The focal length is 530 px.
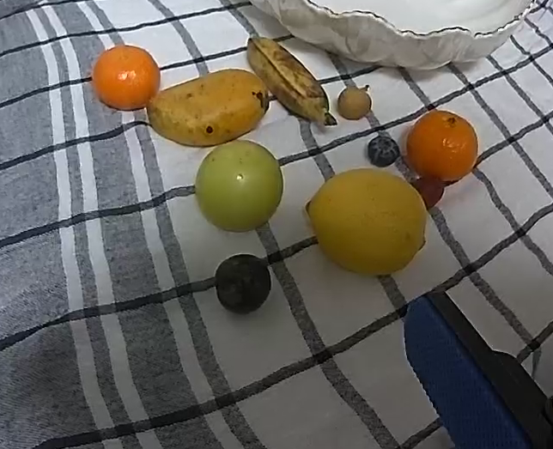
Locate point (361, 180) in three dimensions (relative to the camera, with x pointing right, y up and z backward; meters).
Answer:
(0.044, 0.021, -0.268)

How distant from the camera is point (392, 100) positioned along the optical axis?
1.259 ft

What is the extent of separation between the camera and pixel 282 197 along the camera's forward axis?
31.6cm

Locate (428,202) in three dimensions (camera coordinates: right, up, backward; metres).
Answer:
(0.094, 0.012, -0.318)

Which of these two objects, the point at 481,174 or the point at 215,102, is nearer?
the point at 215,102

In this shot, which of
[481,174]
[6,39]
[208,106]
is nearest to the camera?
[208,106]

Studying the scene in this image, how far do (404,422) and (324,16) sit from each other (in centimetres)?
25.8

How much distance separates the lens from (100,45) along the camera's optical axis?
0.386 meters

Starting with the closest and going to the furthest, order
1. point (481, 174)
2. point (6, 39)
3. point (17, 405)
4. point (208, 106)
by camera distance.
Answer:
point (17, 405) → point (208, 106) → point (481, 174) → point (6, 39)

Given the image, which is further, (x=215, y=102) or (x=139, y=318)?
(x=215, y=102)

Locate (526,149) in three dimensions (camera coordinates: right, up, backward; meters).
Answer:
(0.194, 0.050, -0.371)

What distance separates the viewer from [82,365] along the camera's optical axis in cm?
23.8

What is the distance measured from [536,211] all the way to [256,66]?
0.740 feet

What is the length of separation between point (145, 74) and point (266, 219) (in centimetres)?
12.9

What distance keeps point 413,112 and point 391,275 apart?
14.5cm

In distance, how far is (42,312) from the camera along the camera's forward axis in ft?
0.816

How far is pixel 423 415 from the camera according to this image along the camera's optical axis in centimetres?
24.6

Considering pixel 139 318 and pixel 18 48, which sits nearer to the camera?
pixel 139 318

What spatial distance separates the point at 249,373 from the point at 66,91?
23.8 cm

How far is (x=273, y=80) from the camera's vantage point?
1.163ft

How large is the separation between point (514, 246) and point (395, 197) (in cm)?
11.1

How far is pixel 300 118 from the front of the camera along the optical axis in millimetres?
357

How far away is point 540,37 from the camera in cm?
48.2
